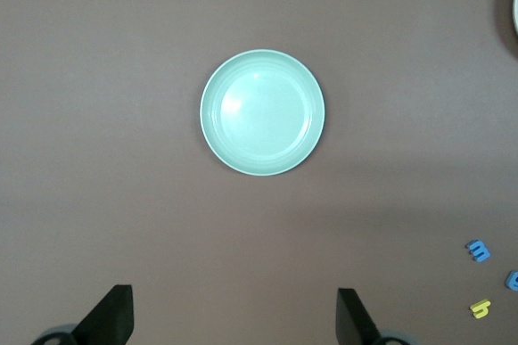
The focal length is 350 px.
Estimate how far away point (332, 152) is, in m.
0.59
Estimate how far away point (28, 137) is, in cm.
58.7
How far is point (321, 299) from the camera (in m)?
0.63
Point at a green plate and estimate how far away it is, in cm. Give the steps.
Location: (262, 112)
Edges: (262, 49), (262, 176)
Size in the image = 176 - 49 = 127 px
True size ≈ 20.1 cm
Distance = focal length × true size / size in the image = 350 × 20.1 / 127 = 55.4 cm
